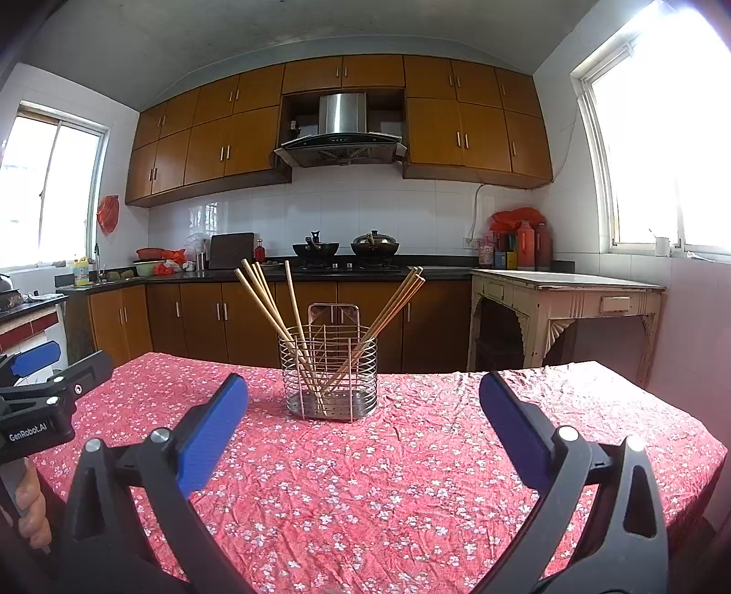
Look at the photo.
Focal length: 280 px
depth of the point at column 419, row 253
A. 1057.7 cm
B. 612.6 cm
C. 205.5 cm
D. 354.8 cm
C
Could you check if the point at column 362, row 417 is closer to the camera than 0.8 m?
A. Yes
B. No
A
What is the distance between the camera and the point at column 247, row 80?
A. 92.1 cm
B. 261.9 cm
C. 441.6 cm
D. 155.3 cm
D
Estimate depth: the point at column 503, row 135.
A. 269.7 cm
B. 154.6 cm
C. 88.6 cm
B
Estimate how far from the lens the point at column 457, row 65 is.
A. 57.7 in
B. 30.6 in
A
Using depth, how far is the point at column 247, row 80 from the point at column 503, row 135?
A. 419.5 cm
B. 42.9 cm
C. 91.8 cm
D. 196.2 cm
D
